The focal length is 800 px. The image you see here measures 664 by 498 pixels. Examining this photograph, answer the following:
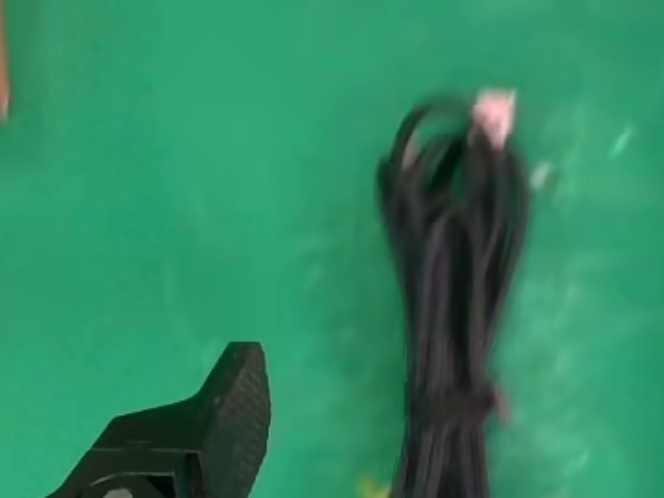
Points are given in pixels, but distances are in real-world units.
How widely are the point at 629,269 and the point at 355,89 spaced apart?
10.2 centimetres

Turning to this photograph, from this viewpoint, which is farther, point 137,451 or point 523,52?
point 523,52

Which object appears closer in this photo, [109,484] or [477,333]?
[109,484]

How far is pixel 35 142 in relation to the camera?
296 mm

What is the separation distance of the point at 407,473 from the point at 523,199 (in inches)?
3.84

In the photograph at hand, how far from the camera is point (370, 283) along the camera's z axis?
26.5cm

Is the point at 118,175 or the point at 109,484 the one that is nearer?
the point at 109,484

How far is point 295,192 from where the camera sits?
0.882 feet

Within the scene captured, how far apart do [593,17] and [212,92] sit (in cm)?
12.2

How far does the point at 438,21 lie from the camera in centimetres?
24.7

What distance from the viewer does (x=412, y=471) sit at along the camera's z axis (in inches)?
10.16

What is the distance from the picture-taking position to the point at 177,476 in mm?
116

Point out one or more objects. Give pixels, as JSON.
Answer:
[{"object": "data cable", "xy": [449, 386]}]

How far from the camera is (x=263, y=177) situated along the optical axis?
0.891ft

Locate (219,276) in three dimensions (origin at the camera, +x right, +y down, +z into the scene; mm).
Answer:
(-36, 10, 282)

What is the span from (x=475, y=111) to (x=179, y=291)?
119 millimetres

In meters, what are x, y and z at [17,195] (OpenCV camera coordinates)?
(-0.106, -0.017, 0.301)

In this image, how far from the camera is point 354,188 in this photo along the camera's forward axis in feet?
0.861
